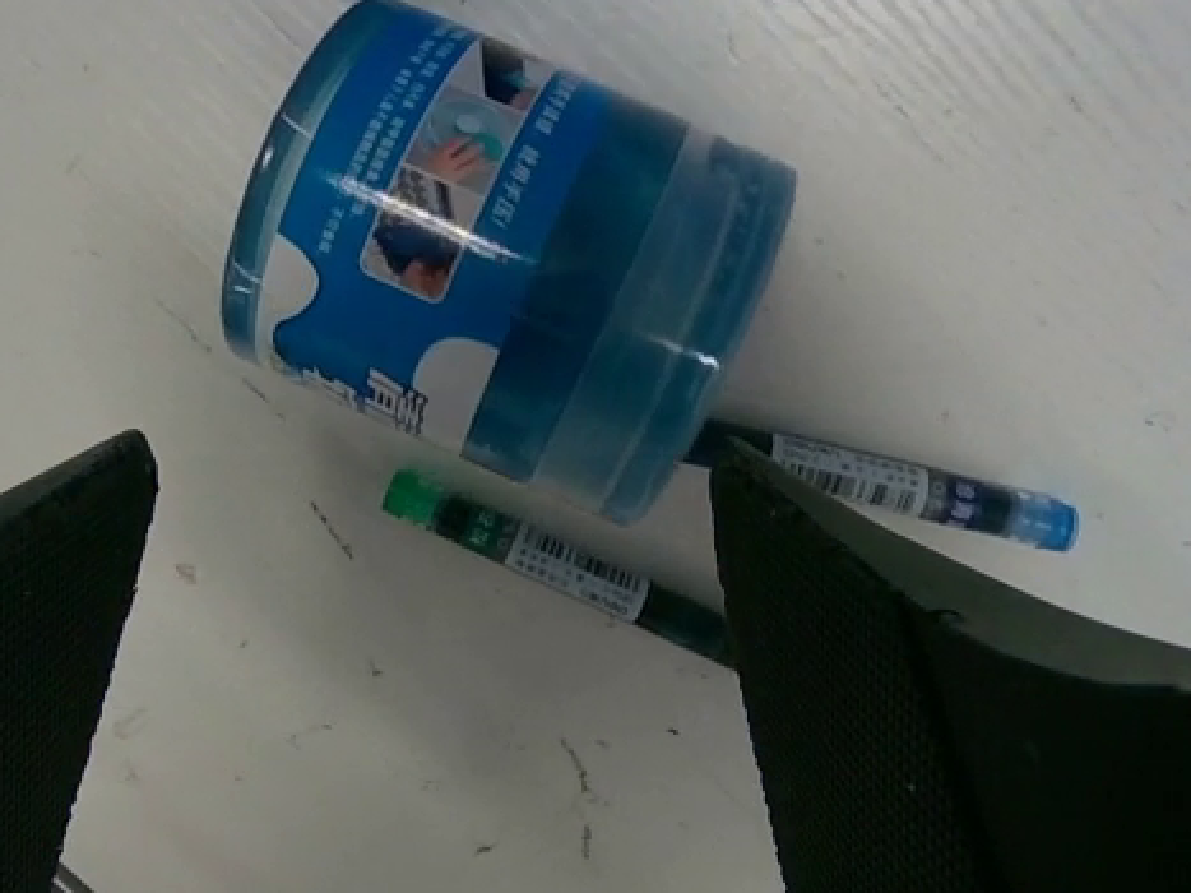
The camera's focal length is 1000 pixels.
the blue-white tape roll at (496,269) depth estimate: 5.3 in.
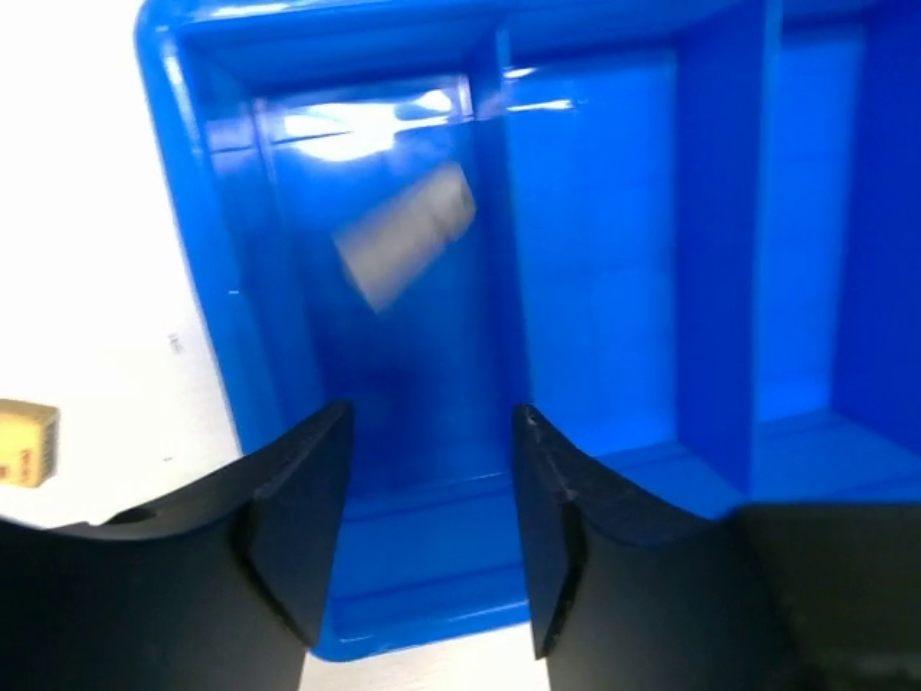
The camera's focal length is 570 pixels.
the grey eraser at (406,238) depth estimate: 8.5 in.
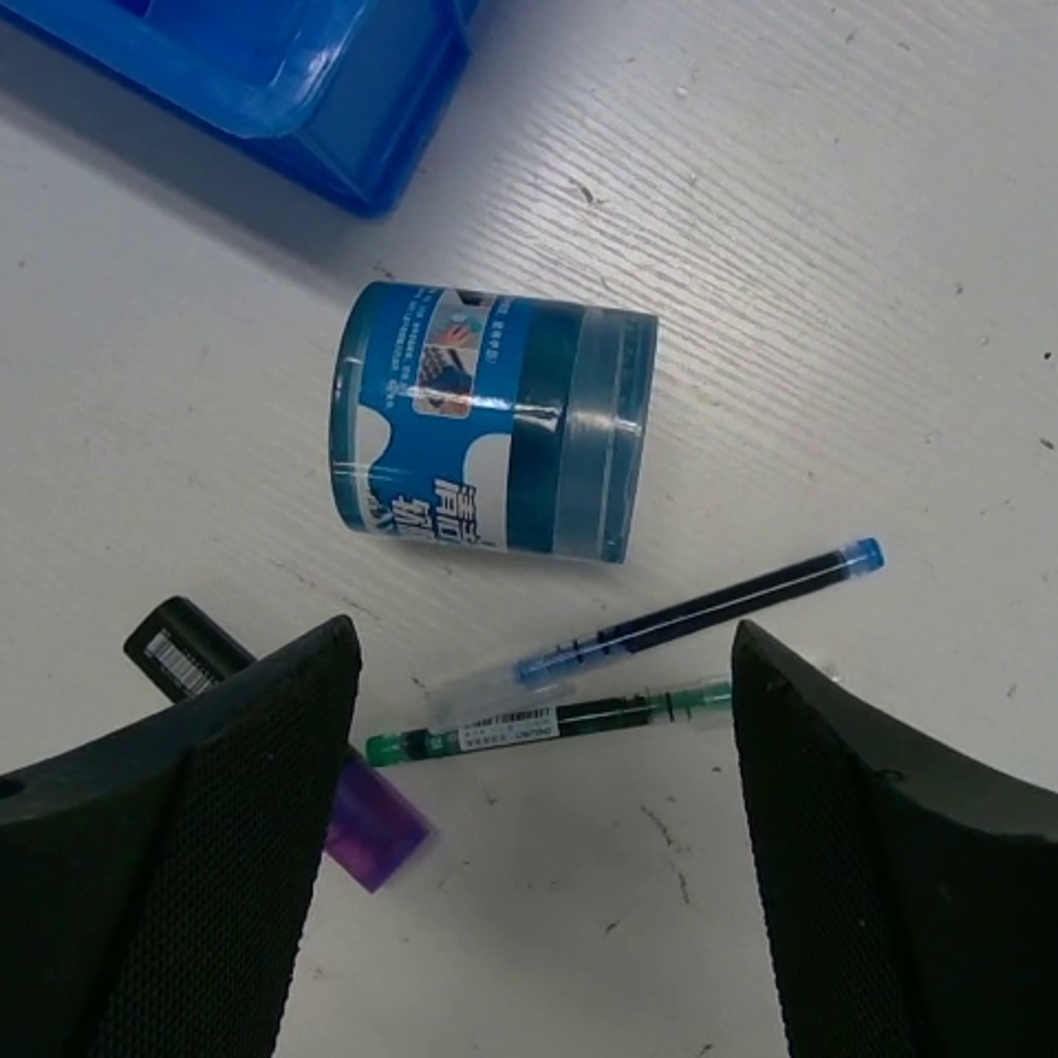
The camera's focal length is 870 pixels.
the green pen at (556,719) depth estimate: 10.1 in.
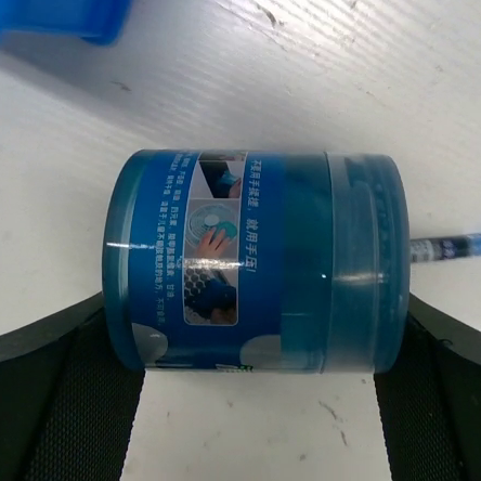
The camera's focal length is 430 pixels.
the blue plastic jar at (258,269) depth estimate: 3.4 in.
